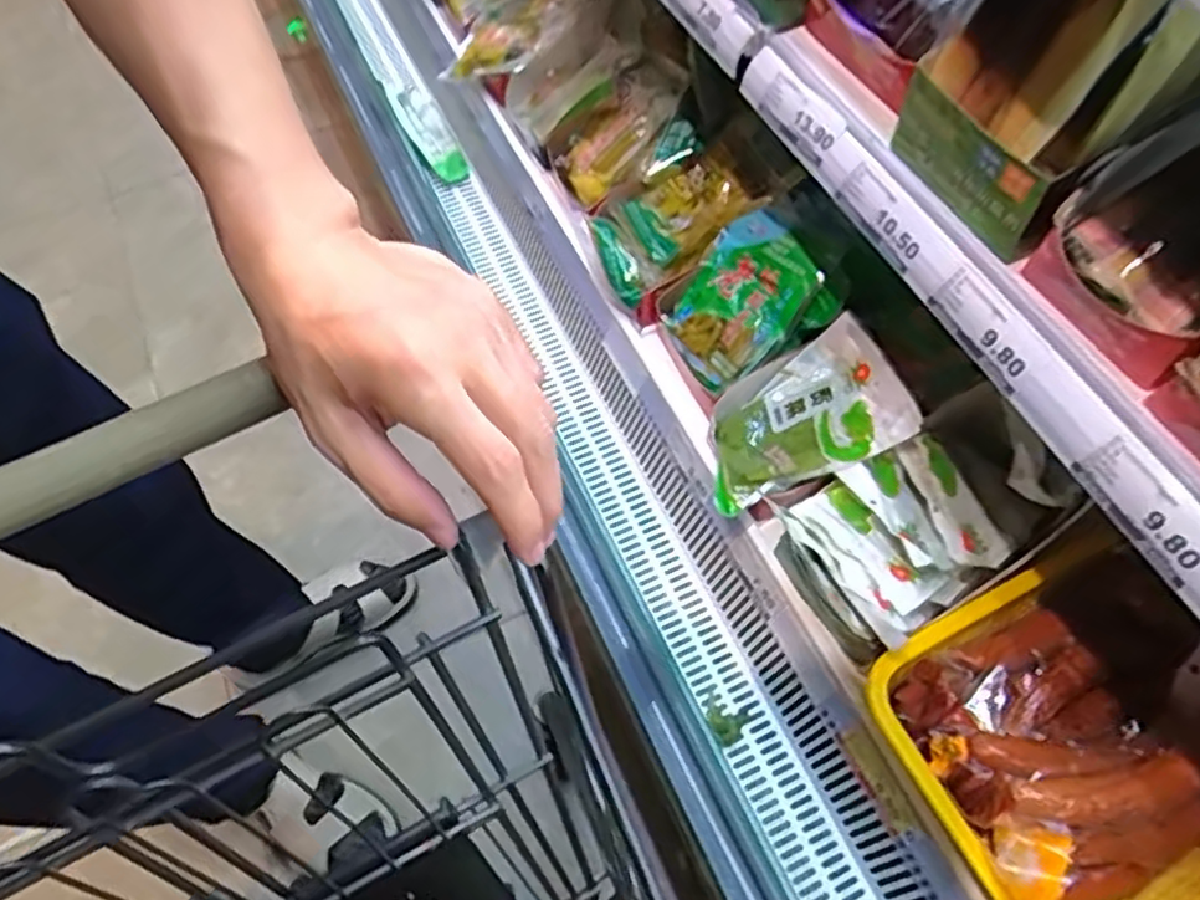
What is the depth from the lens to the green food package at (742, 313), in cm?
83.3
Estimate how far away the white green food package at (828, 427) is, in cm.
76.0
